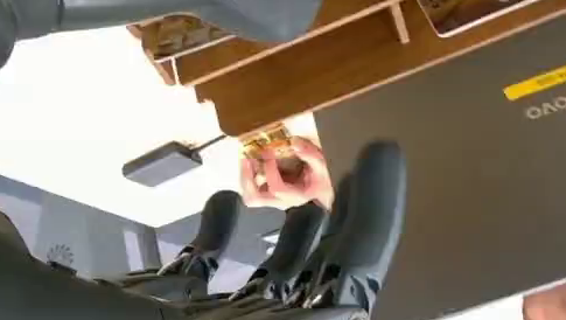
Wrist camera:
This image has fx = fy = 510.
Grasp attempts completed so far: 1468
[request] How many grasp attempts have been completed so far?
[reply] 1468 grasp attempts have been completed so far.
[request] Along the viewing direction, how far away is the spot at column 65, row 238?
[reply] approx. 145.6 centimeters
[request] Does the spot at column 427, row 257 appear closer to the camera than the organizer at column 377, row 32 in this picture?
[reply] no
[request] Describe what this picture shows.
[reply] Dark robotic fingers reach in near a person's hand holding a small shiny gold item, beside a brown wooden organizer and a large dark panel with a yellow label.
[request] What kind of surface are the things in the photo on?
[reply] A white tabletop
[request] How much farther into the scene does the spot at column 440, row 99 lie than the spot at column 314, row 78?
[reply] approx. 14.5 centimeters
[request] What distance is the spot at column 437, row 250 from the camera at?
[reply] approx. 31.9 centimeters
